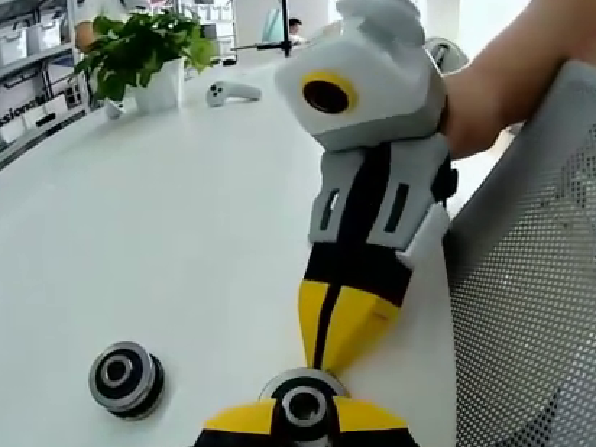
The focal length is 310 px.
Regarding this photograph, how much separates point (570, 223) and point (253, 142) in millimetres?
381

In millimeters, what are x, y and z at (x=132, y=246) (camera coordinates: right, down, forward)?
(-147, 16, 244)

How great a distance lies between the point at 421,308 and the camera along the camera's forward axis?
17.7 centimetres

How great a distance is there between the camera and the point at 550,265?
13.7cm

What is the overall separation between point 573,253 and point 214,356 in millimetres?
217

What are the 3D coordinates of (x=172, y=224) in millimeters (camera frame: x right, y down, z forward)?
(-115, -1, 265)

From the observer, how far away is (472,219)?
216 millimetres

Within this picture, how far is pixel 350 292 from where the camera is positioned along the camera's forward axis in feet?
0.438

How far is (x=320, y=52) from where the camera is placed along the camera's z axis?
124 mm

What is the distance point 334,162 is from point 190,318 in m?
0.133

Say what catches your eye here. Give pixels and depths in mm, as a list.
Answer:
- metal wheel [301,407]: 120 mm

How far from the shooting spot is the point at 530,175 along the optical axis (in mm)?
171

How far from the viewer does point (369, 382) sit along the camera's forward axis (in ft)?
0.458

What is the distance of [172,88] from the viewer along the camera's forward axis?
2.265 feet

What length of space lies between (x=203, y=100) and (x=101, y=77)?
28.4 cm

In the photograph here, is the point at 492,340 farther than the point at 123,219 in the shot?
No

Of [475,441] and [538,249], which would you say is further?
[538,249]

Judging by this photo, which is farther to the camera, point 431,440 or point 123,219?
point 123,219
